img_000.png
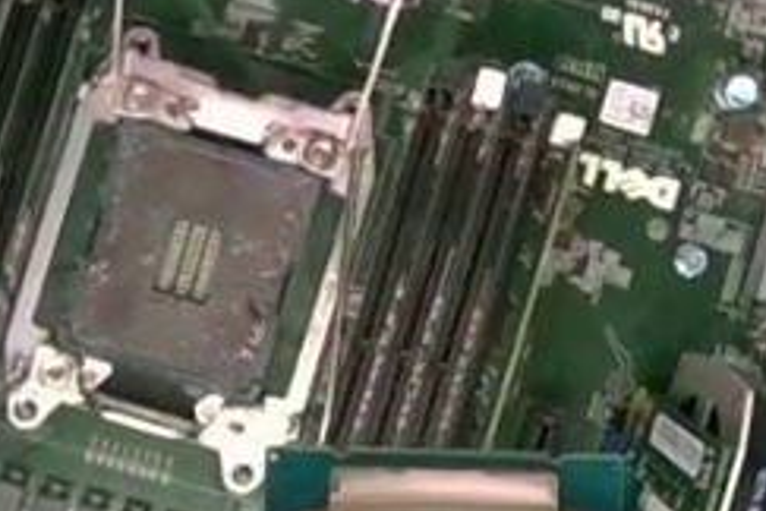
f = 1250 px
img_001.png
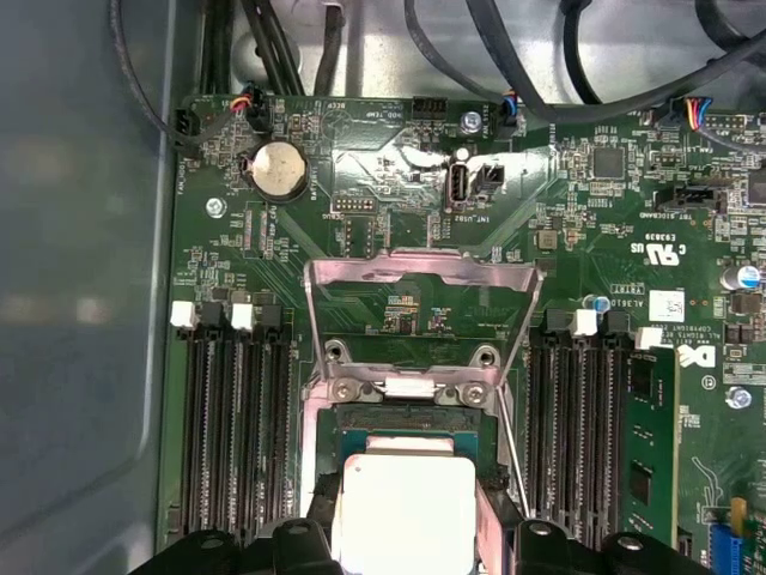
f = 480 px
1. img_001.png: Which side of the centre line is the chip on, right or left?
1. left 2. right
2. right
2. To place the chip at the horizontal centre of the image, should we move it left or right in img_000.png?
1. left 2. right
2. right
